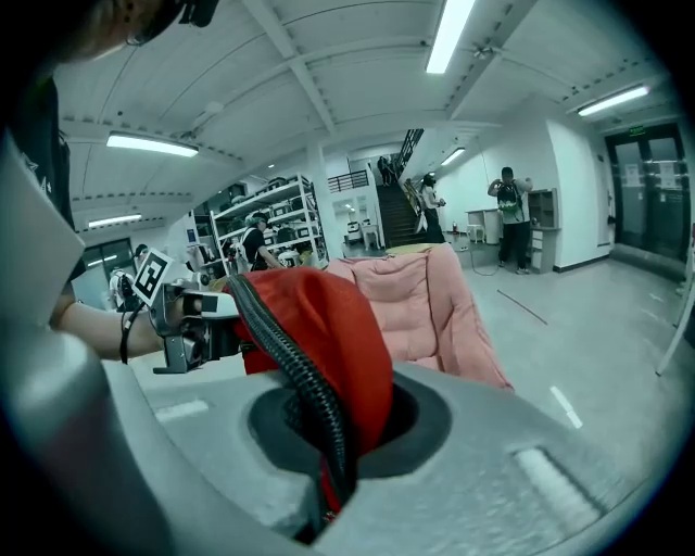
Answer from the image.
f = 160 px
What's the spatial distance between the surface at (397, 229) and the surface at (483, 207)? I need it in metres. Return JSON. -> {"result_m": 2.38}
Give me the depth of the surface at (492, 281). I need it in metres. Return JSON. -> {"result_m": 2.08}
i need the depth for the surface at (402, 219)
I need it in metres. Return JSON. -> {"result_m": 4.64}
